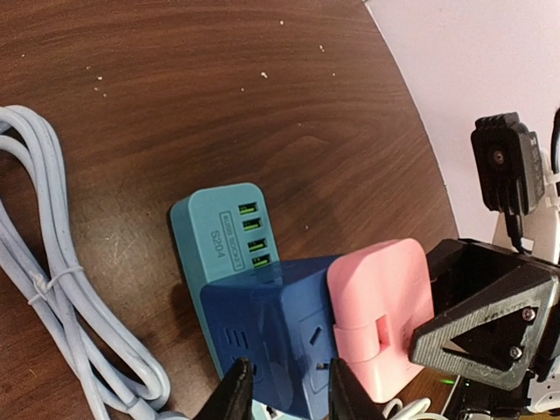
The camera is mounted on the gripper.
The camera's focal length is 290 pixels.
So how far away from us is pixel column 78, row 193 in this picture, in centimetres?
13.3 centimetres
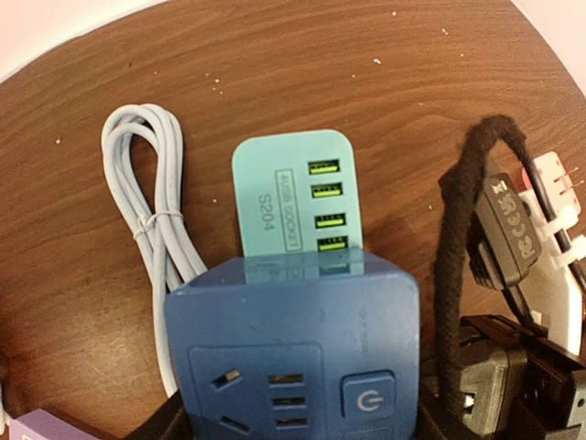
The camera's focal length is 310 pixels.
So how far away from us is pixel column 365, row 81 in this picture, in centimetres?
23.0 centimetres
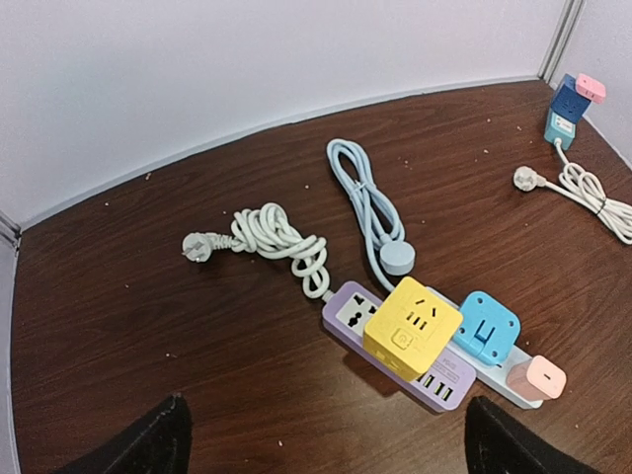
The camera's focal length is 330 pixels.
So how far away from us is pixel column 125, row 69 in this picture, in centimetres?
33.9 centimetres
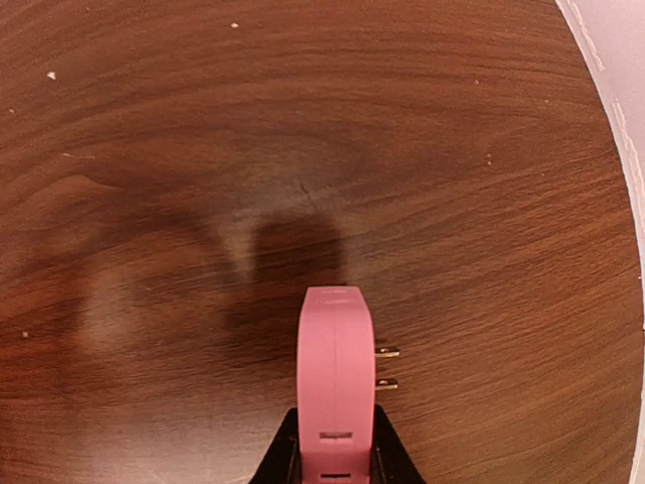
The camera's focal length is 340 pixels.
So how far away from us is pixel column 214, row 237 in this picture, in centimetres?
13.3 centimetres
